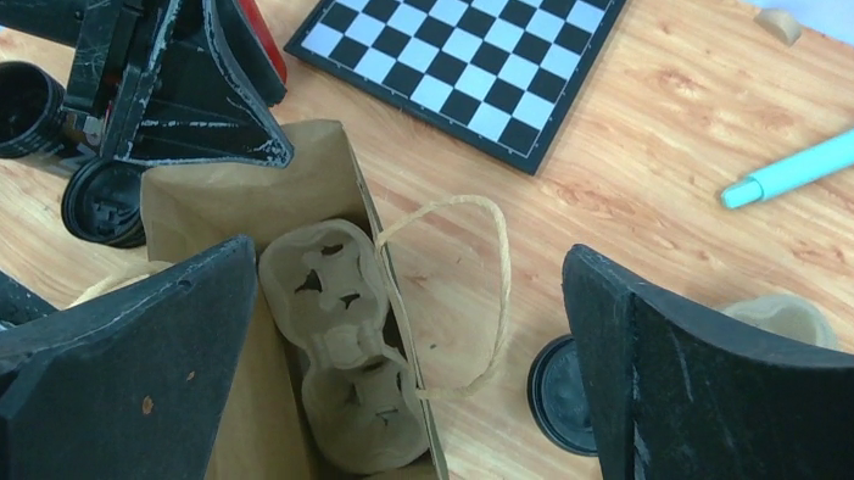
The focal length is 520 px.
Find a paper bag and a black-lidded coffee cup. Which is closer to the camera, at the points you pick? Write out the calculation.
Paper bag: at (208, 202), depth: about 32.1 cm
Black-lidded coffee cup: at (9, 120), depth: about 50.2 cm
Compare the depths: 32.1 < 50.2
Closer to the camera: paper bag
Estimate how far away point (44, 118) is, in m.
0.459
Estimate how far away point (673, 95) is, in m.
0.598
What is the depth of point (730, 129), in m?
0.583
